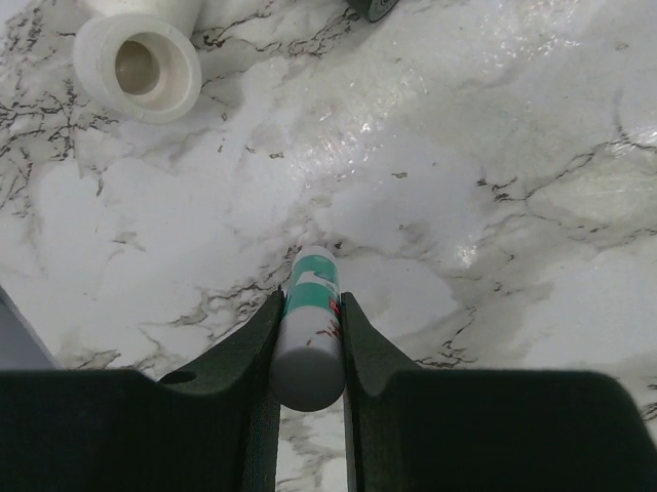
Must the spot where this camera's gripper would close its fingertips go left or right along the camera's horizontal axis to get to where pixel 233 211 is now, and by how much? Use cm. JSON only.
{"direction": "left", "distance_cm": 3.9}

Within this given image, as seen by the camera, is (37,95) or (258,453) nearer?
(258,453)

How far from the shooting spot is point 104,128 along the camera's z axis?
0.185 meters

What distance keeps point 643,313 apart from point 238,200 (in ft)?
0.595

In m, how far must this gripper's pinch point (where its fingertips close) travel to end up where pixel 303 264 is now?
0.015

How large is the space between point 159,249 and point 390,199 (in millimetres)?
115

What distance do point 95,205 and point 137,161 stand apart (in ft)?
0.110

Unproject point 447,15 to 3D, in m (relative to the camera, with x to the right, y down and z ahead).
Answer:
(0.043, -0.089, 0.150)

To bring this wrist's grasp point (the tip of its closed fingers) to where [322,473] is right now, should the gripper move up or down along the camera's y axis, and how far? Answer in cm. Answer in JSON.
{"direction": "down", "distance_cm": 10.3}

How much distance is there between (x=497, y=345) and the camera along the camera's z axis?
0.598ft

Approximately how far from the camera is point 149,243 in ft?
0.649

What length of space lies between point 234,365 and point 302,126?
0.382ft

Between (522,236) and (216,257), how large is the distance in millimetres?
138

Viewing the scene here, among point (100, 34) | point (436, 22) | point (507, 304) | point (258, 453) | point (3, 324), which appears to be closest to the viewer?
point (258, 453)

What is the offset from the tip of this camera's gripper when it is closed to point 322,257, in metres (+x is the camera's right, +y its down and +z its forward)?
(0.003, -0.016, 0.016)

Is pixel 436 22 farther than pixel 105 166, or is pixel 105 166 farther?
pixel 105 166

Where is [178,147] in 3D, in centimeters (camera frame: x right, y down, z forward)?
(-7.0, -4.7, 18.2)

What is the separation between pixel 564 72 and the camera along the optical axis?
14.9 cm

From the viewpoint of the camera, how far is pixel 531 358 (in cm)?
18.1

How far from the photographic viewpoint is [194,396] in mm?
52

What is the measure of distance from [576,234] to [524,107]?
5.6 cm

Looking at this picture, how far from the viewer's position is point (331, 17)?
0.157m

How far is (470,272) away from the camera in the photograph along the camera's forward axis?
175mm

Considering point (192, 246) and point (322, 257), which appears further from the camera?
point (192, 246)

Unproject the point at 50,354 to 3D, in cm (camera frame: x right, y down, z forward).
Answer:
(-16.5, 6.1, 23.3)

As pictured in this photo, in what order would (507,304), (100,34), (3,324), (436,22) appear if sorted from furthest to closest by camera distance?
(3,324)
(507,304)
(436,22)
(100,34)

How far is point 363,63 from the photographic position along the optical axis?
15.9cm
